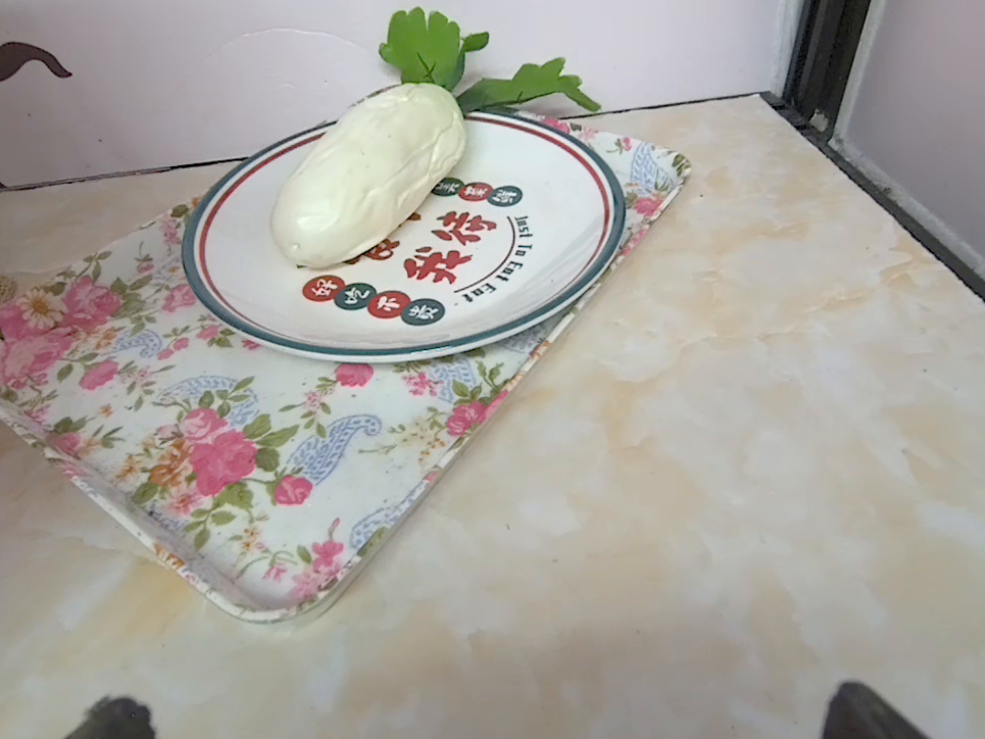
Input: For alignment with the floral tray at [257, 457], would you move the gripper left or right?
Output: Left, no doubt.
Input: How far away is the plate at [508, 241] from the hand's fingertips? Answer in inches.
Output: I estimate 9.9 inches.
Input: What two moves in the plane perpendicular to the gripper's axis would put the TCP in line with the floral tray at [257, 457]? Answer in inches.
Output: It's 3.3 inches left and 2.3 inches down in the gripper's frame.
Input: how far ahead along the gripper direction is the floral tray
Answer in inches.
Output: Roughly 5.6 inches.
